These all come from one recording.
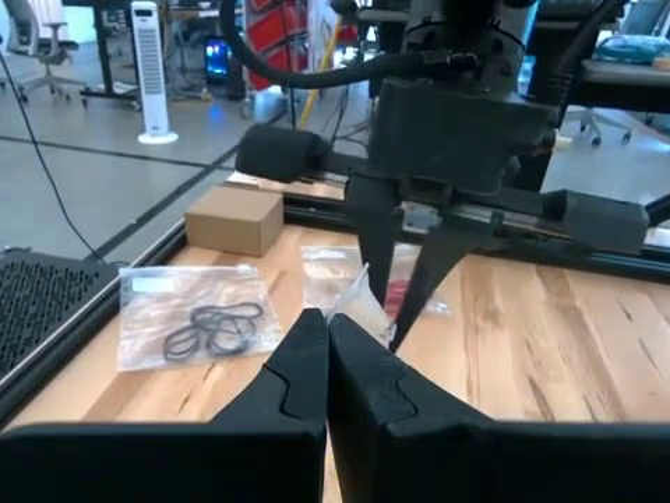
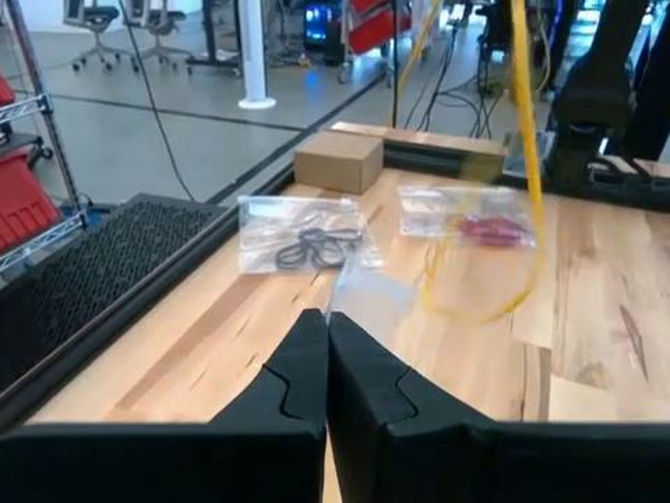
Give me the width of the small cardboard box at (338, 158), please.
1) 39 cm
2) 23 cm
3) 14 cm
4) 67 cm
3) 14 cm
